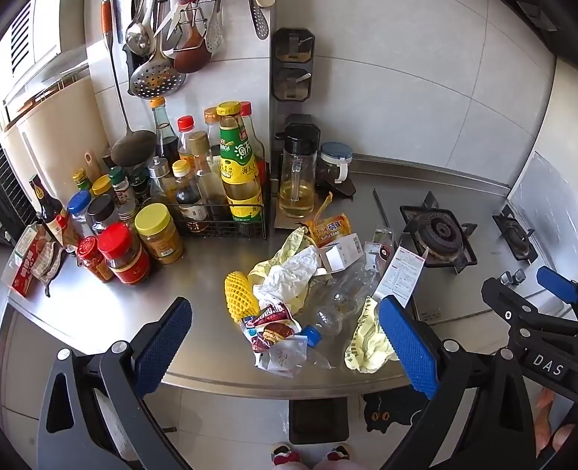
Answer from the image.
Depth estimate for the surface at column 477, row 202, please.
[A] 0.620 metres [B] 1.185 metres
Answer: [A] 0.620 metres
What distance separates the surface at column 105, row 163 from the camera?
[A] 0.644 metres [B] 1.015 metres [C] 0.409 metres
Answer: [C] 0.409 metres
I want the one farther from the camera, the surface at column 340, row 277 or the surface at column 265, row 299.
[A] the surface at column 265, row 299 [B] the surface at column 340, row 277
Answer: [B] the surface at column 340, row 277
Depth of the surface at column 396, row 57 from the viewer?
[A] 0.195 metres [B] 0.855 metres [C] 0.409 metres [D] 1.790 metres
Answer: [C] 0.409 metres
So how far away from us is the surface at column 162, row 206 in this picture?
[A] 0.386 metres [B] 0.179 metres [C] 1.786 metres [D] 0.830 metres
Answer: [A] 0.386 metres
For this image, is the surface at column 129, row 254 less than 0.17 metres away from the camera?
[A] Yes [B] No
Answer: [B] No
